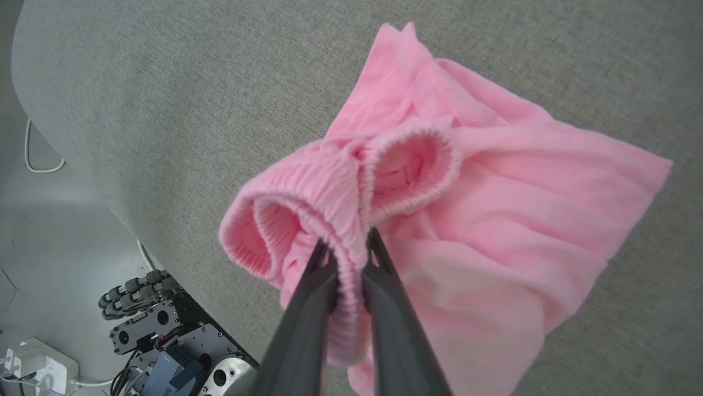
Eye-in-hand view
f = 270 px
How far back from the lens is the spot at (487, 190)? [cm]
12.8 centimeters.
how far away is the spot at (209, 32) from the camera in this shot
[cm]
Roughly 19.3 centimeters.
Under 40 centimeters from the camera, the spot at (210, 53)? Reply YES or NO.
YES
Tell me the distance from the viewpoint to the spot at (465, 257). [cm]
The camera is 12.1 centimeters from the spot at (465, 257).
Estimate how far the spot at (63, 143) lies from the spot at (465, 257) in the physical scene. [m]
I'd say 0.388 meters.
